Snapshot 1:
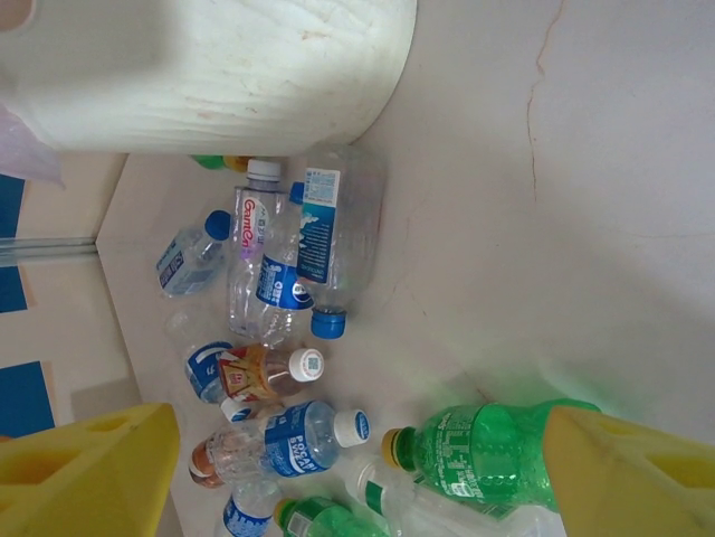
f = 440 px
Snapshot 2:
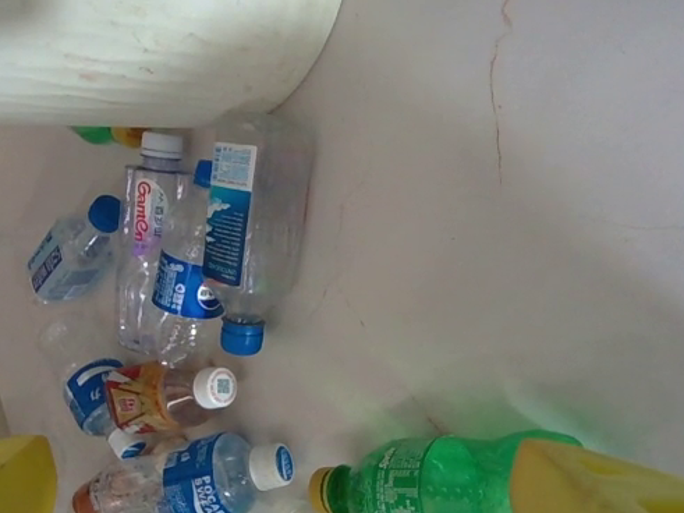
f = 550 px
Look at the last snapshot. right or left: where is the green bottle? right
